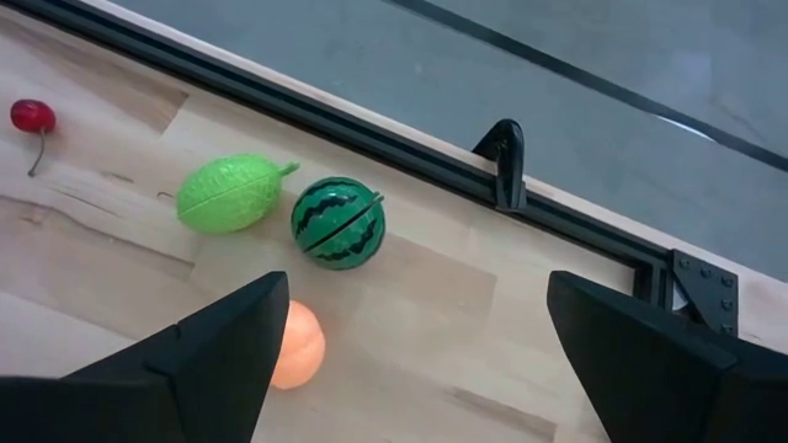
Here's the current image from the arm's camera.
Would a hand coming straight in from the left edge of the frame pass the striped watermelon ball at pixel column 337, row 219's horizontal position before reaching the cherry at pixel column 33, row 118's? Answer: no
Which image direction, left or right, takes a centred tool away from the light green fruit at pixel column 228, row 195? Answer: right
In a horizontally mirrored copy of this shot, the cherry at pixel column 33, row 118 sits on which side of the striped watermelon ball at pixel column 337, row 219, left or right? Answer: right
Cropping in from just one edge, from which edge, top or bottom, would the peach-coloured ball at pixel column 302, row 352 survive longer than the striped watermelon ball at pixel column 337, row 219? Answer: top
